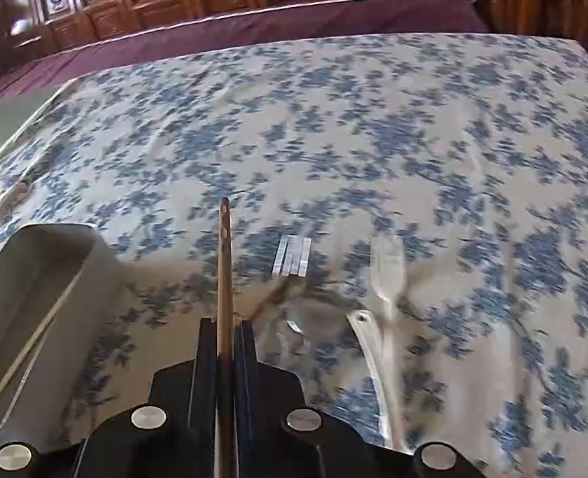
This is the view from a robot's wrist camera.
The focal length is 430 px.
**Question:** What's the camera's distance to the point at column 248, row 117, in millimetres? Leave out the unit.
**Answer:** 524

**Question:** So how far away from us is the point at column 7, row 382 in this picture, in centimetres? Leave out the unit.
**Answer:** 30.4

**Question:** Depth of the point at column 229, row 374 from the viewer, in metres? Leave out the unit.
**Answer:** 0.106

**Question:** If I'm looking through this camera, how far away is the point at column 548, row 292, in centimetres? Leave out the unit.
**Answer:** 28.8

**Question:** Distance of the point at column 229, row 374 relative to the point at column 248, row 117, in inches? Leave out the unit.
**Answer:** 18.1

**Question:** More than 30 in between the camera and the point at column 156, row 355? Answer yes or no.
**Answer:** no

